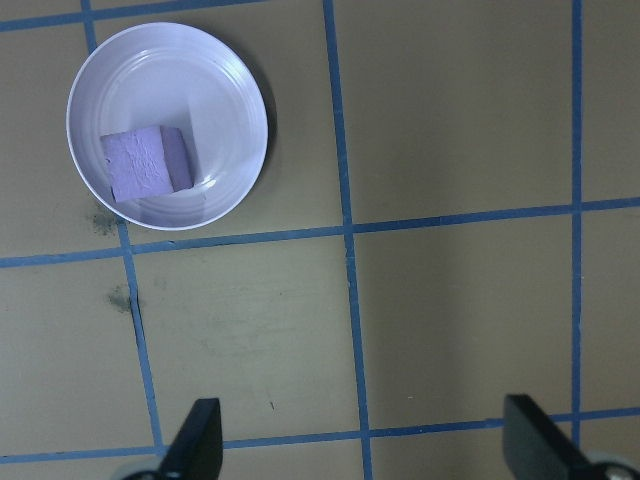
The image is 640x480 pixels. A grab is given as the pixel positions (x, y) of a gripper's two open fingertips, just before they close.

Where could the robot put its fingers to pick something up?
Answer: [[144, 120], [145, 208]]

